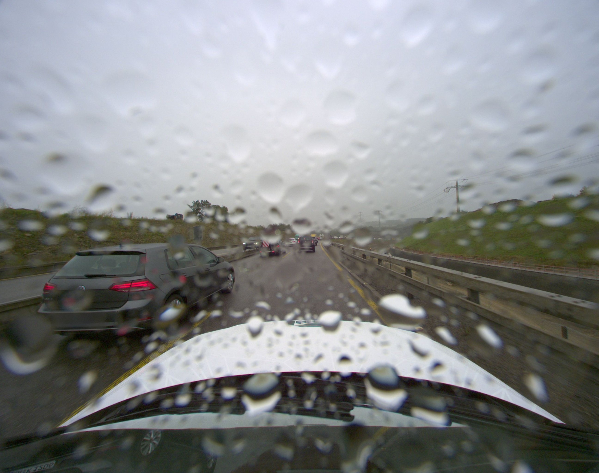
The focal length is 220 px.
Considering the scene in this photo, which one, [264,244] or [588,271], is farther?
[588,271]

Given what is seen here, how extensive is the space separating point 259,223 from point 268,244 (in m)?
1.66

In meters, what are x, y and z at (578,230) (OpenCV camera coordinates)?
(55.56, -0.97, 45.28)

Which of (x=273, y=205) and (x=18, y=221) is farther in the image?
(x=18, y=221)

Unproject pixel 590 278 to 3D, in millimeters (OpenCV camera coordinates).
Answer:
(42298, 6309, 33066)

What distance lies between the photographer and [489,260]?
53920mm

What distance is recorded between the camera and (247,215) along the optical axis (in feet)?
55.2

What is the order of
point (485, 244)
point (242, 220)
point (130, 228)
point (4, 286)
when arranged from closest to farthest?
point (4, 286)
point (242, 220)
point (130, 228)
point (485, 244)

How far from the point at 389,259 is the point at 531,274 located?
182ft

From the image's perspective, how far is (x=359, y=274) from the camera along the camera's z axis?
8202 millimetres

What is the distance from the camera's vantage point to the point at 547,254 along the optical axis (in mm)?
44882

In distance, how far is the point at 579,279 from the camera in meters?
34.5

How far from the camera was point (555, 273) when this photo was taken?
37915 millimetres

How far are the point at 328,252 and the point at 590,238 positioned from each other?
5475cm

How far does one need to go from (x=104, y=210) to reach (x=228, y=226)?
42.2 meters

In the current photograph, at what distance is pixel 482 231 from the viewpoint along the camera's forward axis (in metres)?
78.4

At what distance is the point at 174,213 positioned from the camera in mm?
46542

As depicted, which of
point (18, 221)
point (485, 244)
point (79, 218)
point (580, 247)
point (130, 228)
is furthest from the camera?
point (485, 244)

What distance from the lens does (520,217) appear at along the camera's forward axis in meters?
72.5

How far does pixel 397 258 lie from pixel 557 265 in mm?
56387

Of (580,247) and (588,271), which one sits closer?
(588,271)

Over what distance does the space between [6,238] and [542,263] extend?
240ft

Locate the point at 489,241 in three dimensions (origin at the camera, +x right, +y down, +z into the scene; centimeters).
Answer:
(5575, 186, 6714)
